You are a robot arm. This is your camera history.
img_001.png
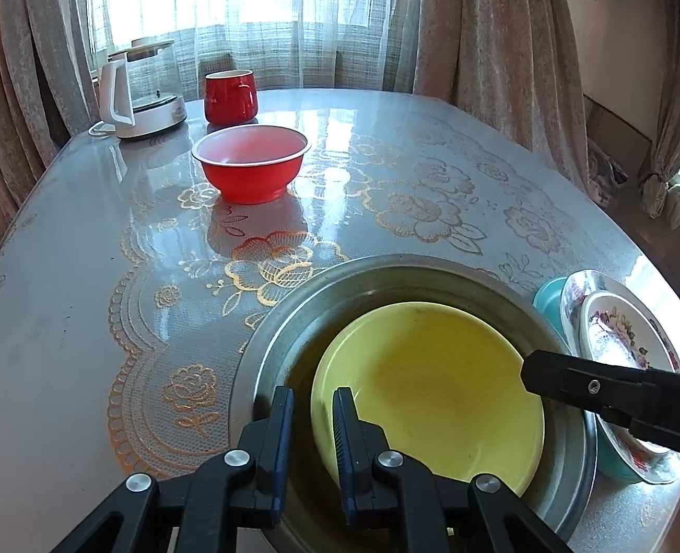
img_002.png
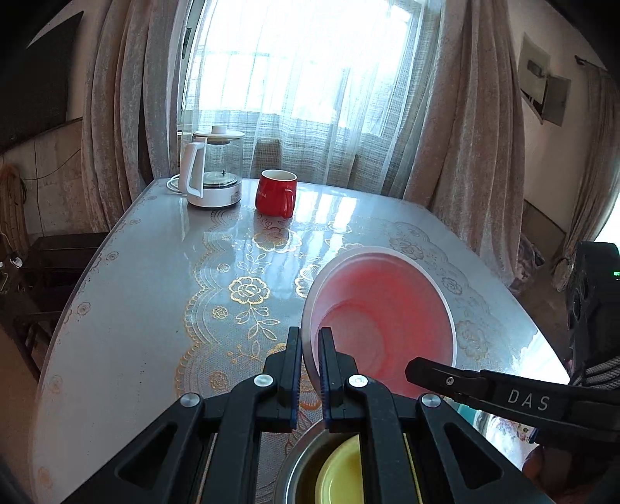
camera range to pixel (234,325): 0.274 m
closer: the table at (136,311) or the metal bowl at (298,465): the metal bowl
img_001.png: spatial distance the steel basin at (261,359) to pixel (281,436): 0.047 m
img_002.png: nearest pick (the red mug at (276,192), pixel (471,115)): the red mug at (276,192)
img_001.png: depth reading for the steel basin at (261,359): 0.123 m
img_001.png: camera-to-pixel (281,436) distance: 0.081 m
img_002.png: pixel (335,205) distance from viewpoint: 0.639 m
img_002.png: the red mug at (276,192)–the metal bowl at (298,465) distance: 0.456 m
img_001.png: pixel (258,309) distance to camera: 0.208 m
